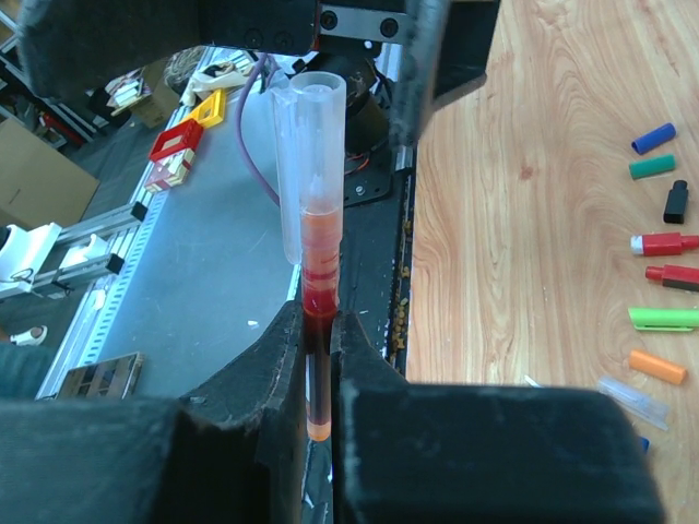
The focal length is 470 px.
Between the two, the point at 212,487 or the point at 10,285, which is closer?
the point at 212,487

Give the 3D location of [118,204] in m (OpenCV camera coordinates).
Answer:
(-1.484, -0.368, 2.965)

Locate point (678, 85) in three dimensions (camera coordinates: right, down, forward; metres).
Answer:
(0.288, -0.154, 0.410)

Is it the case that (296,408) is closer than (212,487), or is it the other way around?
(212,487)

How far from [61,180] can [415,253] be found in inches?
136.21

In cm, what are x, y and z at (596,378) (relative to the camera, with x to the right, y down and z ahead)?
(16.9, 8.0, 32.3)

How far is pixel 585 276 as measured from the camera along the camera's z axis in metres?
0.36

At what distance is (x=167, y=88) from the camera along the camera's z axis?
318.7 cm

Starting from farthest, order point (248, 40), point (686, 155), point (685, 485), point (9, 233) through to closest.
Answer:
1. point (9, 233)
2. point (686, 155)
3. point (685, 485)
4. point (248, 40)

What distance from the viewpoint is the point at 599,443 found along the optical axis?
0.104ft

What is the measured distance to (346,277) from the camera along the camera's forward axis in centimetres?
49.4

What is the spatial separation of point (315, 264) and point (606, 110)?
1.409ft

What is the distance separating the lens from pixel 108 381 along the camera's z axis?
1.939ft

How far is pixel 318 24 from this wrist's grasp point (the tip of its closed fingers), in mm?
97

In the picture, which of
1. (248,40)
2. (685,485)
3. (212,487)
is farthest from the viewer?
(685,485)

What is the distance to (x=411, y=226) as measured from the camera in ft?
1.61

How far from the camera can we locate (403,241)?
1.587 feet

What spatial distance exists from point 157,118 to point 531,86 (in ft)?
10.84

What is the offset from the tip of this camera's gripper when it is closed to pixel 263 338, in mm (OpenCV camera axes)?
(-11, 1, -39)

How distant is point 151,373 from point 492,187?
17.92 inches

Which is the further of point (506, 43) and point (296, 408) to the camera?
point (506, 43)

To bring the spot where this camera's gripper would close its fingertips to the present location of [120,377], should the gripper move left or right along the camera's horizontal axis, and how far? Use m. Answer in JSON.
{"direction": "left", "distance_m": 0.279}

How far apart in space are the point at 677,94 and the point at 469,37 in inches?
14.82

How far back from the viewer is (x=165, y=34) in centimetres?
13.4

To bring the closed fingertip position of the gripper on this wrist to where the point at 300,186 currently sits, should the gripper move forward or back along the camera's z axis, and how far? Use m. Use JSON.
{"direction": "back", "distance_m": 0.052}

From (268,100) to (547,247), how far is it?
58.3 centimetres

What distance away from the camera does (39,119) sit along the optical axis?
4.10m
